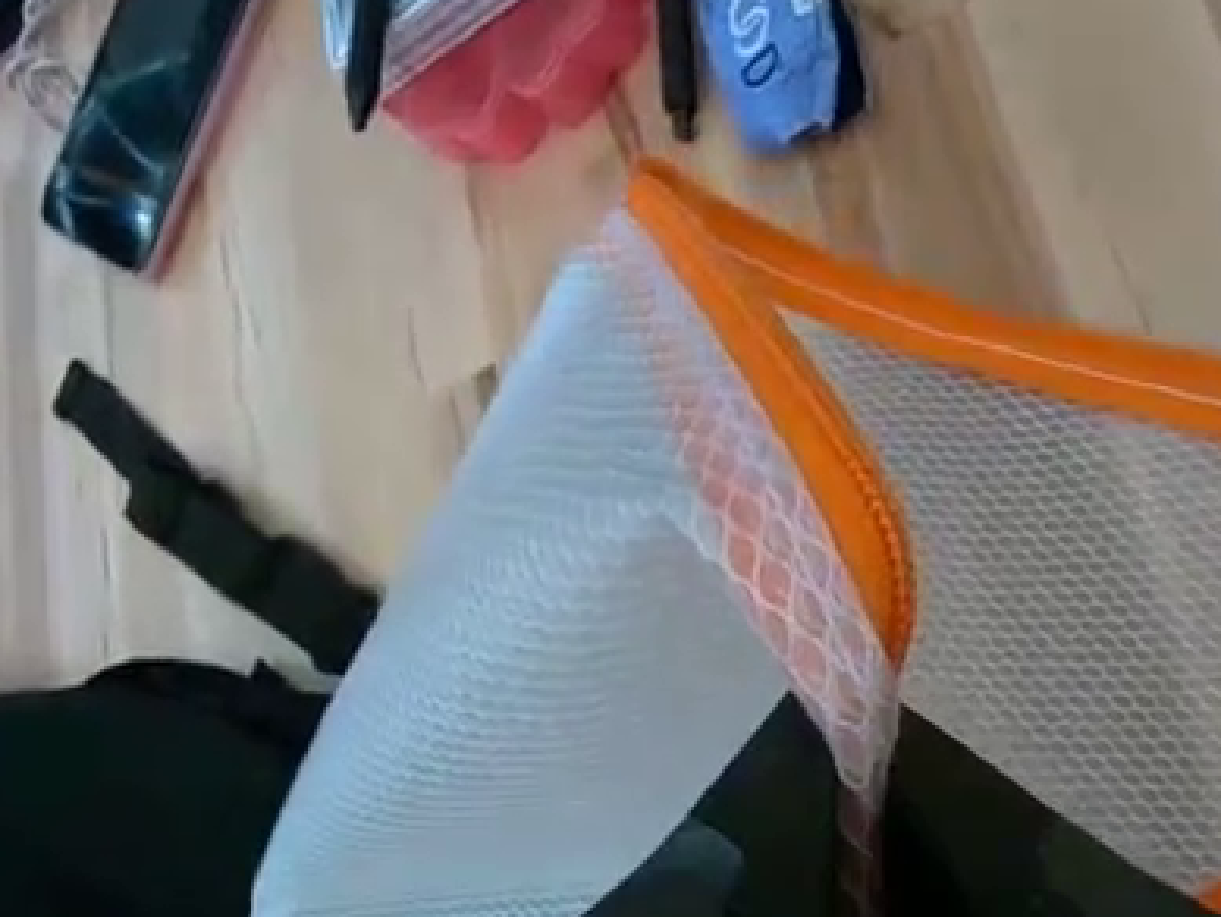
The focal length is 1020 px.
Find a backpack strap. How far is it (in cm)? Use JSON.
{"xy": [284, 582], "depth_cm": 35.3}
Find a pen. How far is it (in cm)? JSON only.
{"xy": [375, 36], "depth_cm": 30.8}
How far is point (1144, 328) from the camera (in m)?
0.230
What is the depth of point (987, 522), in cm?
24.1
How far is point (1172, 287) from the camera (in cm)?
22.8
